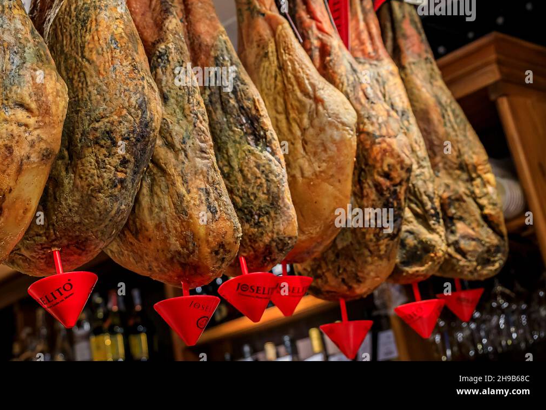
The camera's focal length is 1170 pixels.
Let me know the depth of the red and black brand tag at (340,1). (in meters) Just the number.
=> 2.2
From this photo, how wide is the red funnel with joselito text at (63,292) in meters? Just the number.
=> 0.1
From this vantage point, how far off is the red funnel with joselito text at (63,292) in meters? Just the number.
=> 1.6
